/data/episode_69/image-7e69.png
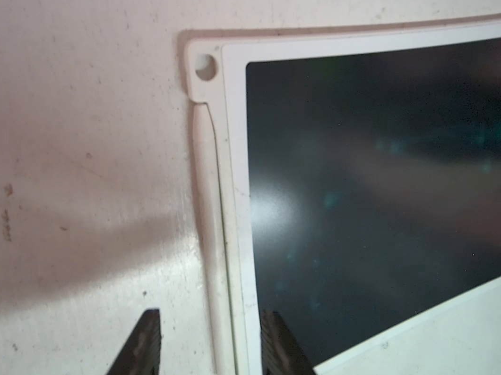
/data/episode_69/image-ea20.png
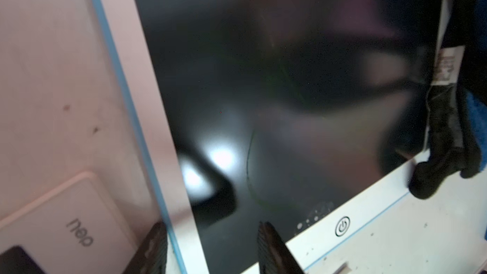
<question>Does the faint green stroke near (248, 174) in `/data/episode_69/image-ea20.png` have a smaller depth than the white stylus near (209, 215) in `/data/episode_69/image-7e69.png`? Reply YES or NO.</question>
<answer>YES.</answer>
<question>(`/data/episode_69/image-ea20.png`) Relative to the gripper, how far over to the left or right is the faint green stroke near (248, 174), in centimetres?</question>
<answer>1.7 right</answer>
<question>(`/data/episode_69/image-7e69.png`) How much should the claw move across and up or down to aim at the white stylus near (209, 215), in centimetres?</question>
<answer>0.1 right, 1.1 up</answer>
